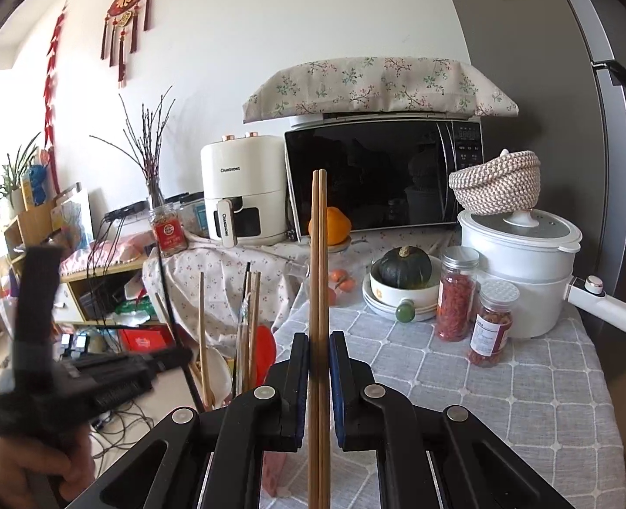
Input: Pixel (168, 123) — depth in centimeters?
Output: 83.7
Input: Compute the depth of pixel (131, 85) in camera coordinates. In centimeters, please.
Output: 77.0
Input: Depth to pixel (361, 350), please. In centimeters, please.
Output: 40.5
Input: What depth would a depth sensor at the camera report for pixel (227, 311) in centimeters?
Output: 67.7
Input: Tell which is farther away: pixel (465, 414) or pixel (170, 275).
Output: pixel (170, 275)
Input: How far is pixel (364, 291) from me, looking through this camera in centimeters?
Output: 49.8
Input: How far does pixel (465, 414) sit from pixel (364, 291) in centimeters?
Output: 44.0
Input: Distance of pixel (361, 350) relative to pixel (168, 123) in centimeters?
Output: 101.2
